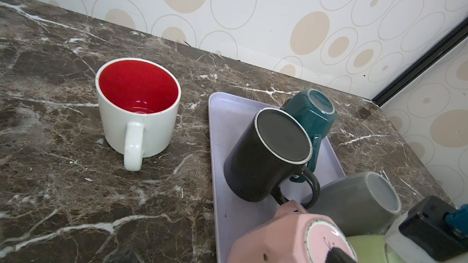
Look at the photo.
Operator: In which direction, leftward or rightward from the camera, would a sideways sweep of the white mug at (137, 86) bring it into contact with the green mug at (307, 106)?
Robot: rightward
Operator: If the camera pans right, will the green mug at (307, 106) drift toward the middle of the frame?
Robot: yes
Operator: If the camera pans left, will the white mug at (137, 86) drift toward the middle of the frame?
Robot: yes
